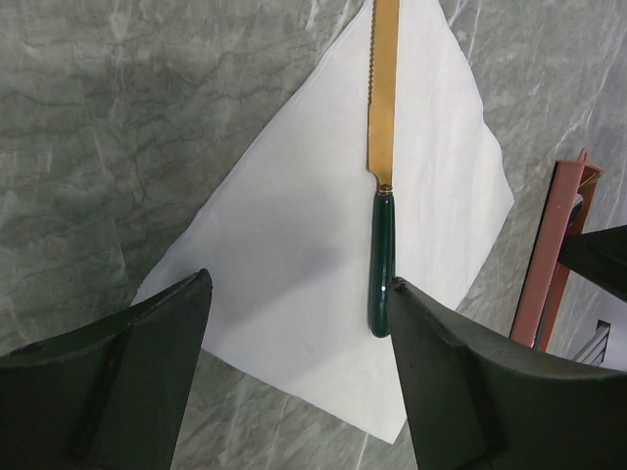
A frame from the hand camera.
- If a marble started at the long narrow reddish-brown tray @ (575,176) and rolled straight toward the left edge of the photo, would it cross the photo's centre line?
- yes
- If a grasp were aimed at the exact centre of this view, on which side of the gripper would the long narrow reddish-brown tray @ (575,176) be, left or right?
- right
